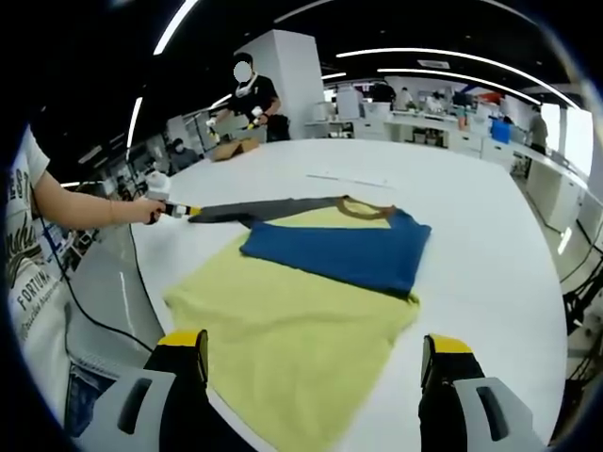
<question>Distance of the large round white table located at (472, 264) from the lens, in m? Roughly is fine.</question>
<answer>0.25</answer>
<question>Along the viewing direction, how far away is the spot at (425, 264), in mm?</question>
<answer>275</answer>
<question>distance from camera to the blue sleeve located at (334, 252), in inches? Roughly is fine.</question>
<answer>13</answer>
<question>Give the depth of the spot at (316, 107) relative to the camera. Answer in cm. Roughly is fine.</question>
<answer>230</answer>
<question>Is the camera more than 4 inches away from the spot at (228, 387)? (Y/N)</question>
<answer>Y</answer>
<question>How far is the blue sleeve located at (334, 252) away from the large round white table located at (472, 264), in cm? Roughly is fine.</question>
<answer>24</answer>
